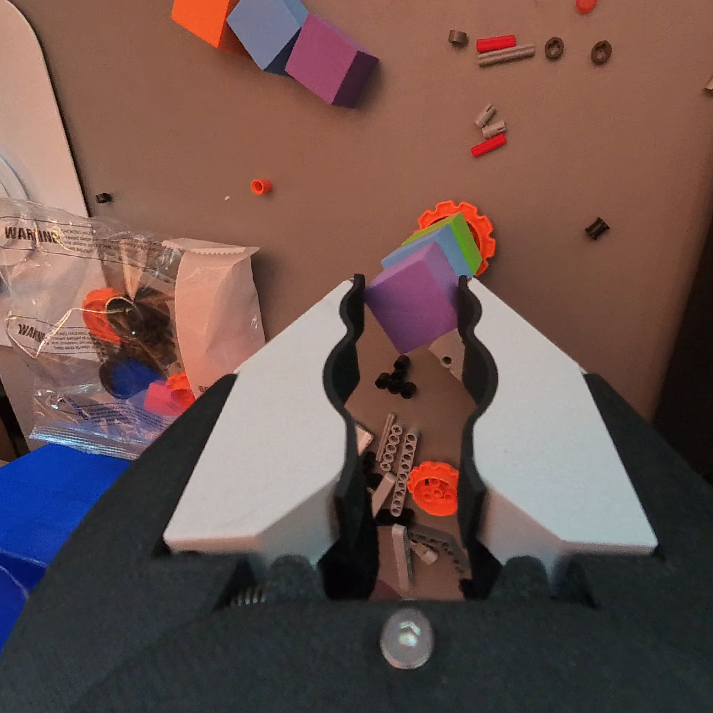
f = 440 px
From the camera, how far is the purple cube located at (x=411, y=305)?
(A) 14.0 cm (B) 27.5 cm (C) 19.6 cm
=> A
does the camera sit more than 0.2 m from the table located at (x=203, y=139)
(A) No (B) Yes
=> B
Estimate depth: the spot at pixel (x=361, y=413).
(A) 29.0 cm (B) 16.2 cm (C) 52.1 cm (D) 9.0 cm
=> A
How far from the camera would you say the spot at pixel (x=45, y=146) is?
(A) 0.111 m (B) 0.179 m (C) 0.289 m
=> C
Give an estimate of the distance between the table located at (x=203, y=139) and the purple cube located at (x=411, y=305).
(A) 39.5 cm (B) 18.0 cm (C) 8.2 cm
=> B
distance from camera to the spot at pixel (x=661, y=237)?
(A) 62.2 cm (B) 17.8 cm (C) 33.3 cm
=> B
